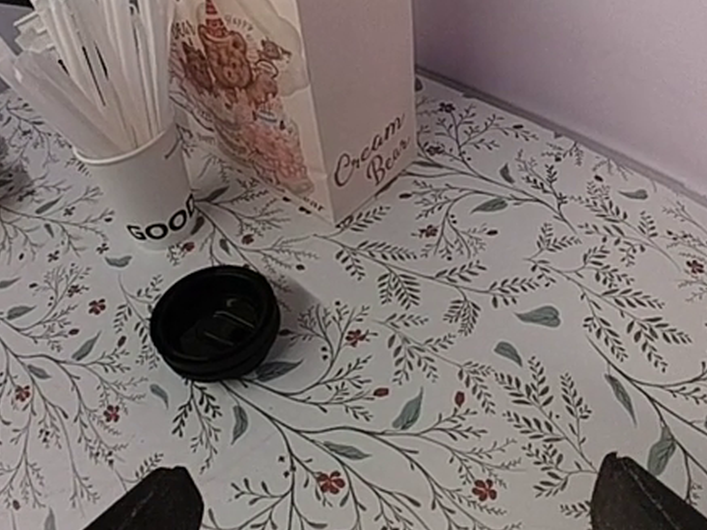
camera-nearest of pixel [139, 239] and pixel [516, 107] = pixel [139, 239]
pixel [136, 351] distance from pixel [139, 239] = 0.106 m
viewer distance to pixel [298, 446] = 0.331 m
